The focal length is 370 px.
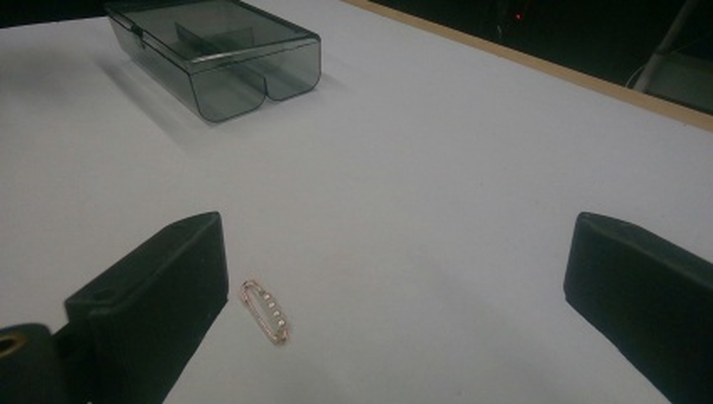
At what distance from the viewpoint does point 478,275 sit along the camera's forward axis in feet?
0.647

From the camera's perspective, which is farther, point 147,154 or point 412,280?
point 147,154

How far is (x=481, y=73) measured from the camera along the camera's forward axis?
0.403 m

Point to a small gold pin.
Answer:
[268, 312]

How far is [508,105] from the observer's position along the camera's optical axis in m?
0.350

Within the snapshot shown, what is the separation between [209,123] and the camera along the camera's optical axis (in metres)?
0.302

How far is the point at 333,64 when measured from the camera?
404mm

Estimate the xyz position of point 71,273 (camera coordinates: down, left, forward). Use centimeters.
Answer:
(3.7, 14.6, 18.6)

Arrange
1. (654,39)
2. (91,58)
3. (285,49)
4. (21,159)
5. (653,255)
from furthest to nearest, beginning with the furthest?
1. (654,39)
2. (91,58)
3. (285,49)
4. (21,159)
5. (653,255)

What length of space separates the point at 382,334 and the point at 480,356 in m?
0.044

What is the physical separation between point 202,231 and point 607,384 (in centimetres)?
17.7

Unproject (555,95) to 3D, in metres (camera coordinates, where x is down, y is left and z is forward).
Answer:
(-0.109, -0.204, 0.371)

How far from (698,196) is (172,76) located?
1.353 feet

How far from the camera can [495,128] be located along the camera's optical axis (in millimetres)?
316

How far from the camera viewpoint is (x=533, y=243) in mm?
217

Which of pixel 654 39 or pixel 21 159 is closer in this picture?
pixel 21 159

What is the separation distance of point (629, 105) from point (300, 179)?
343 millimetres

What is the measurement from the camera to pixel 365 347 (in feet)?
0.536
